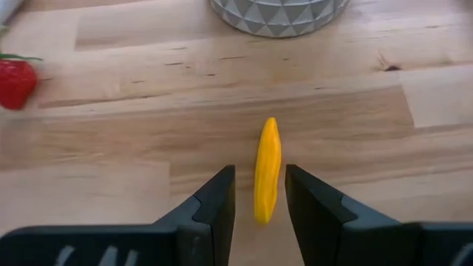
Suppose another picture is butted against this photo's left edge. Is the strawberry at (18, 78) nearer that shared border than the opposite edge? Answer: Yes.
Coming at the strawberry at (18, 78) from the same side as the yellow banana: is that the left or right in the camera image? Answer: Right.
